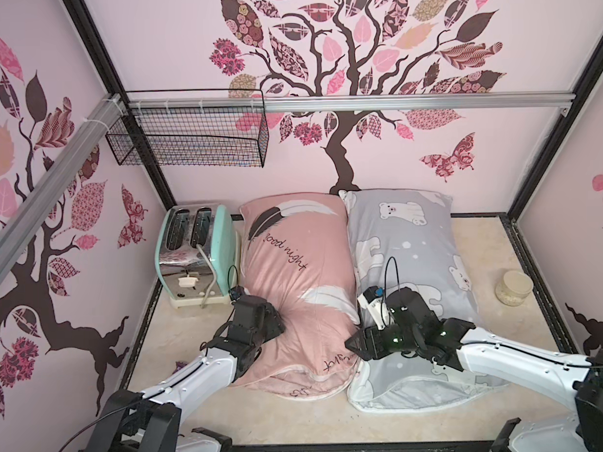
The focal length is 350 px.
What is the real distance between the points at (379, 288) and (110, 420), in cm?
51.7
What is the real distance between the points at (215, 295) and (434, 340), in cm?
60.4
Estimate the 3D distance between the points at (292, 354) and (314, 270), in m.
0.211
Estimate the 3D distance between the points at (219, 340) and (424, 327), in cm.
38.3
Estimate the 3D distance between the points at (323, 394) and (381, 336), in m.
0.227
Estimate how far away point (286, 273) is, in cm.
90.8
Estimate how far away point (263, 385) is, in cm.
84.5
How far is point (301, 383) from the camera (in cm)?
87.3
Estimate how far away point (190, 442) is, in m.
0.589
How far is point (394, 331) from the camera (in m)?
0.717
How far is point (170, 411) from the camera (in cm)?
43.7
